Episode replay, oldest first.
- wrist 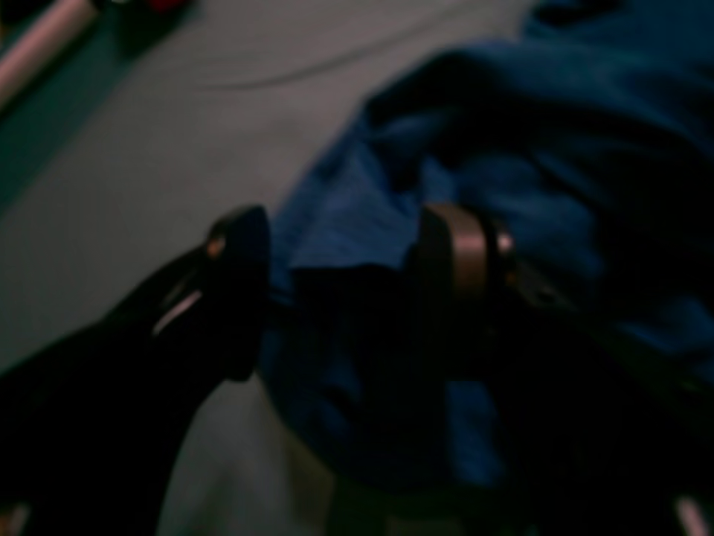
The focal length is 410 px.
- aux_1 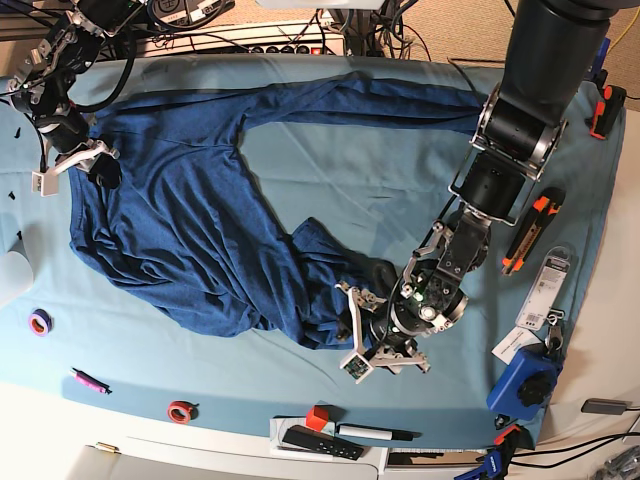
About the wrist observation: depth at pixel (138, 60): 22.3 centimetres.
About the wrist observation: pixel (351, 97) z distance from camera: 18.5 centimetres.
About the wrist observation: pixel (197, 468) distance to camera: 17.3 centimetres.
